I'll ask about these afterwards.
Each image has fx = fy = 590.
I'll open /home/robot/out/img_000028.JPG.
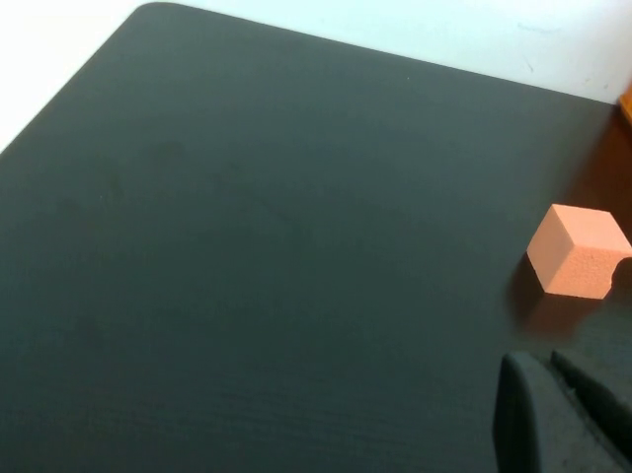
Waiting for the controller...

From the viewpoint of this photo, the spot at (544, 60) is 55.9 centimeters away.
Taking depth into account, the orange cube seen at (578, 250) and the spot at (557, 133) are 21.6 centimeters apart.
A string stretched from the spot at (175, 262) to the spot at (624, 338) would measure 24.0 centimeters.
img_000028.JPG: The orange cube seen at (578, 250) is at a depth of 31.9 centimeters.
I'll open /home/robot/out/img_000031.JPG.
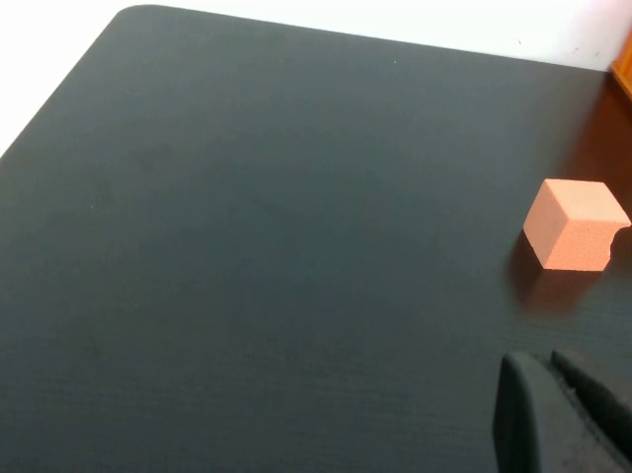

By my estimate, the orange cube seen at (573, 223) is 31.6 centimeters from the camera.
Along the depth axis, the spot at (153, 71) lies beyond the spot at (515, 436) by 37.2 centimeters.
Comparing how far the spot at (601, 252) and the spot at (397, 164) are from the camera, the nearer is the spot at (601, 252).
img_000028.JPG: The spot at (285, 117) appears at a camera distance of 43.2 centimeters.
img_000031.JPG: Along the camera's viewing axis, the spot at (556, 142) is 45.1 centimeters out.
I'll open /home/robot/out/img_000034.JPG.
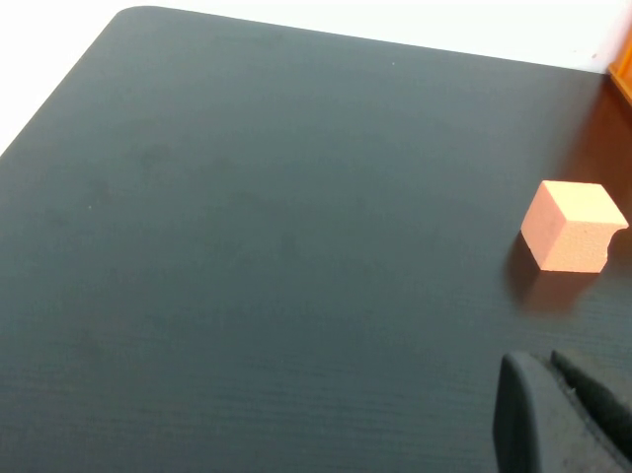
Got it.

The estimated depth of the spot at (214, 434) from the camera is 23.4 centimeters.
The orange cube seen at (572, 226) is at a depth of 31.8 centimeters.
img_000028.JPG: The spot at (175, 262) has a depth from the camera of 29.9 centimeters.
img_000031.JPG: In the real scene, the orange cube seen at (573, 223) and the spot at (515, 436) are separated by 26.2 centimeters, point to point.
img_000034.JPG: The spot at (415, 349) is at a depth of 28.0 centimeters.
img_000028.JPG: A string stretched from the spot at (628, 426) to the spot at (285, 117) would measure 37.5 centimeters.
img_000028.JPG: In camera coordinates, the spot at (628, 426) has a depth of 8.2 centimeters.
